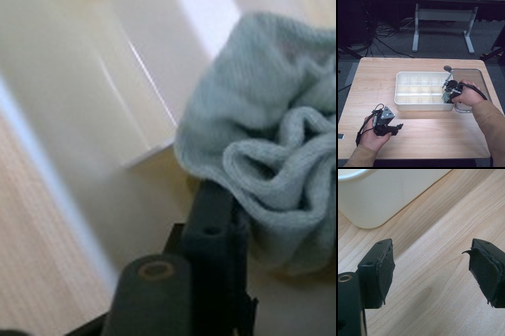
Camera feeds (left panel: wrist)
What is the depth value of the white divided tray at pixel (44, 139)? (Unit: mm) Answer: 80 mm, roughly.
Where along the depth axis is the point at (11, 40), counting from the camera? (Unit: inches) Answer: Roughly 3.5 in.
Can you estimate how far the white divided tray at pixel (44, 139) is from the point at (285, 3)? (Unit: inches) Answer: Around 3.7 in, point to point.
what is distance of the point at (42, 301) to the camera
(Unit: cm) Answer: Estimated at 16.8 cm.
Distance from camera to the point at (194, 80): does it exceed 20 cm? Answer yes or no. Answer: no
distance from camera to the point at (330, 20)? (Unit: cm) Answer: 13.2 cm.
